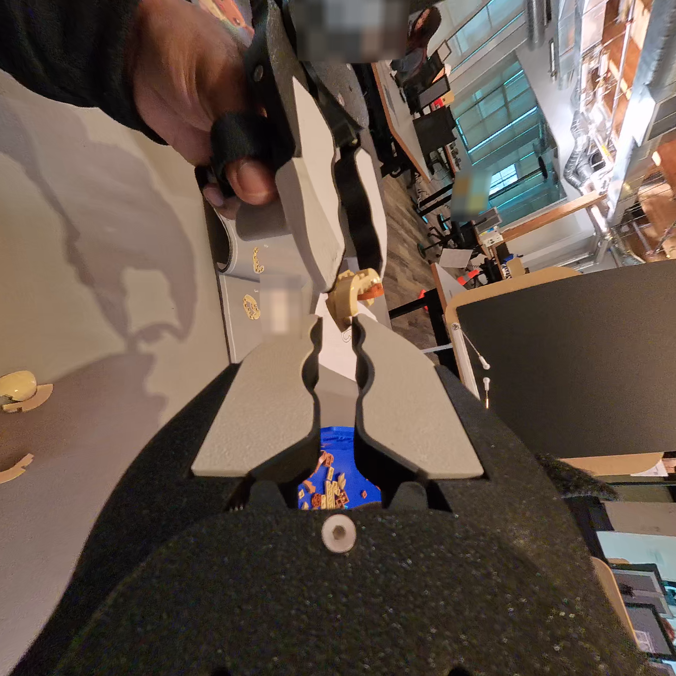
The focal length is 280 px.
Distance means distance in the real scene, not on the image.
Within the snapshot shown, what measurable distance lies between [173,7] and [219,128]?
0.07 m

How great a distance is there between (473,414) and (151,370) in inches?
11.06

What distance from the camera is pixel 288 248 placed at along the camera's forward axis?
41.4 centimetres

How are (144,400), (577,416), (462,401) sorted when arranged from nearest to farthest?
1. (462,401)
2. (144,400)
3. (577,416)

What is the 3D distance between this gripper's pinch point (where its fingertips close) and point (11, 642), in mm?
267

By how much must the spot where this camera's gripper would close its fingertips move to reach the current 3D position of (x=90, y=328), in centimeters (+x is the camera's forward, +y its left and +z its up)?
(9.4, 20.8, -0.1)

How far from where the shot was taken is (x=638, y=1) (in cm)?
334.1

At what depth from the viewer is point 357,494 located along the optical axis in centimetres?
42.2

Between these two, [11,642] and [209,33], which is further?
[11,642]

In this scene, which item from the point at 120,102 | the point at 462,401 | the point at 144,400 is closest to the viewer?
the point at 462,401

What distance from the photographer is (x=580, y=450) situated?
424 millimetres

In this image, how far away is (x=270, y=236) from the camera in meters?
0.14

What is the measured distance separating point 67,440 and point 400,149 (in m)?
2.91

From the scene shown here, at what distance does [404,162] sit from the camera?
2485mm

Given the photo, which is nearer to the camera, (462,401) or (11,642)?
(462,401)

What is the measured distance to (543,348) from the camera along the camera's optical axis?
1.577 ft

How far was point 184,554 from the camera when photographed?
1.83 inches

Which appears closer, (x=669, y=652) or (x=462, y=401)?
(x=462, y=401)

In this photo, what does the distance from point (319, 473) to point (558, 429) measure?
37.6 centimetres

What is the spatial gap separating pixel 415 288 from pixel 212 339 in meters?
3.50

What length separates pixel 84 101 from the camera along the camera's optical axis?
166mm

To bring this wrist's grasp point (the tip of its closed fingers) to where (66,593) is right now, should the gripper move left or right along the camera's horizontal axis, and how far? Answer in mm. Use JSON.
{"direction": "left", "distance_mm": 43}

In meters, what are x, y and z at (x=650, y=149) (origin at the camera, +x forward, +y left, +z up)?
(3.472, -3.826, 2.304)

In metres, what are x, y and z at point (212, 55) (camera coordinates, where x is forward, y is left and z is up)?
(0.132, 0.059, 0.132)

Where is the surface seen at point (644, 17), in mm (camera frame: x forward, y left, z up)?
(3358, -3624, 3795)

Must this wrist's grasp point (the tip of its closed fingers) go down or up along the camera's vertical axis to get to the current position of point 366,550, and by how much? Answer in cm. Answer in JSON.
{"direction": "down", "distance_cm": 4.5}

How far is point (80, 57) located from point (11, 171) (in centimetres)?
15.6
